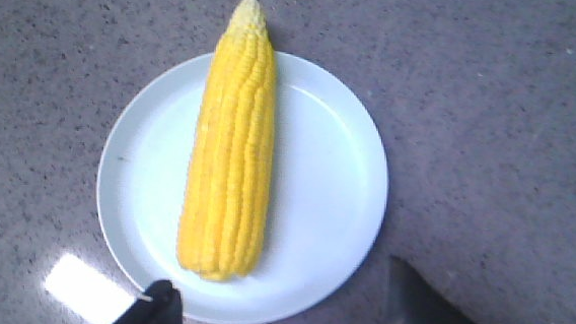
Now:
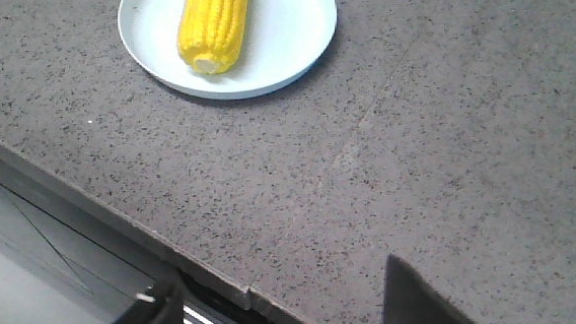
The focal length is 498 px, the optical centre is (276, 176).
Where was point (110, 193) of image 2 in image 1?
out of view
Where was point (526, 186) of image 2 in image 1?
out of view
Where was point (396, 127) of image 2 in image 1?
out of view
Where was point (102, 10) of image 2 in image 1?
[80, 151]
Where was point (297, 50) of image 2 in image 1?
[332, 228]
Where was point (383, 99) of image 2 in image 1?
hidden
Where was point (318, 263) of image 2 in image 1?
out of view
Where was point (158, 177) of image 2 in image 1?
out of view
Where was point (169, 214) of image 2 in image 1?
out of view
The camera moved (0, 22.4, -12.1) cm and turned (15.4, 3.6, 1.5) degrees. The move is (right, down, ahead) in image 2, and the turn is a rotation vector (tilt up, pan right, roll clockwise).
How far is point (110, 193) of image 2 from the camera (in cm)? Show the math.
In image 1: out of view, so can't triangulate
Depth: about 35.4 cm
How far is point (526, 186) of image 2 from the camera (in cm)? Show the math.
In image 1: out of view, so can't triangulate
Depth: about 36.3 cm
